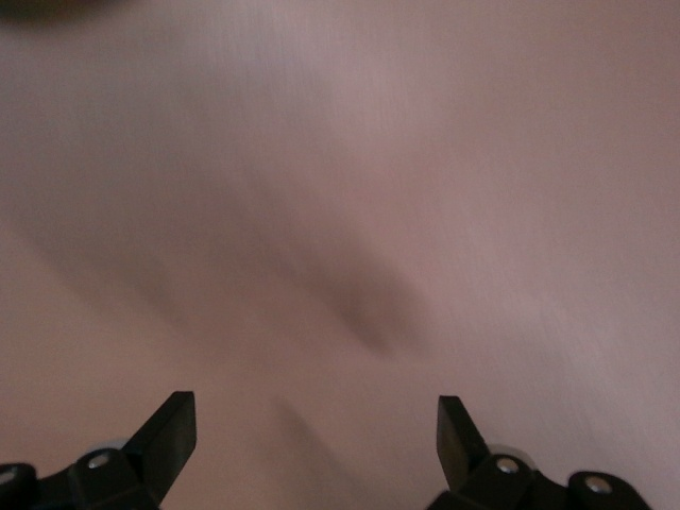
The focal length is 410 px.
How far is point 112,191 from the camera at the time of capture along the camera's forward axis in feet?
0.684

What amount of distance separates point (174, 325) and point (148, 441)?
0.103 metres

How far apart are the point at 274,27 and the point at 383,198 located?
9.5cm

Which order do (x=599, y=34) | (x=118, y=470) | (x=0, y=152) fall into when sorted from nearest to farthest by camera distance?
(x=118, y=470), (x=599, y=34), (x=0, y=152)

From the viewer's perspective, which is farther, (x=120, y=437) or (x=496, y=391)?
(x=120, y=437)

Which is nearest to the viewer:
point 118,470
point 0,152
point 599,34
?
point 118,470

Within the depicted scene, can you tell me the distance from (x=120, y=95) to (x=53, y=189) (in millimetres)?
61

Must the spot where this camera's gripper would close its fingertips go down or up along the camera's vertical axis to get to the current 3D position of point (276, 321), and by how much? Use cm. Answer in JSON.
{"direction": "up", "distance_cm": 3.1}

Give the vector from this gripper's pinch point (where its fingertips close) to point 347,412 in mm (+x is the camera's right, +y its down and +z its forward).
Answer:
(13, 16, 45)

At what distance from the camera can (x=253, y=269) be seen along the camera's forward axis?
8.09 inches

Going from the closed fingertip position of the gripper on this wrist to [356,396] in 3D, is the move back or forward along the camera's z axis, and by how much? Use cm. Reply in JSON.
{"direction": "forward", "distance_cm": 4.3}

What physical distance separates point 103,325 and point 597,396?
0.252m

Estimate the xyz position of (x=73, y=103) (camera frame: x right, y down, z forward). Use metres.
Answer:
(-0.136, -0.079, 0.205)

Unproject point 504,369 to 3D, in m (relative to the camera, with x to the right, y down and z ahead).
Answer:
(0.078, 0.053, 0.199)

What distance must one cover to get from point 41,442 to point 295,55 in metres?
0.249

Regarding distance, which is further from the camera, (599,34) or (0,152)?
(0,152)

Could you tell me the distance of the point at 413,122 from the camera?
0.190 meters

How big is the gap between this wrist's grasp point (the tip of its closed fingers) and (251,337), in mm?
62

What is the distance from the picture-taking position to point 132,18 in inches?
7.79

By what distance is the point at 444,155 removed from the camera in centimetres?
19.0

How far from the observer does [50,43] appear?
20.3 centimetres

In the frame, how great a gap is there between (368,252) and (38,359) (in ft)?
0.620

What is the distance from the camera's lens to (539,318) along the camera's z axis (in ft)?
0.638

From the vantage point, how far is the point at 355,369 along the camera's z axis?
206 millimetres

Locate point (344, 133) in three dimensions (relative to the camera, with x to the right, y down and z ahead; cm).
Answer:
(0.1, -5.9, 19.4)

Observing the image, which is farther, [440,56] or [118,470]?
[440,56]

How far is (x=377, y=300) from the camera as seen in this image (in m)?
0.201
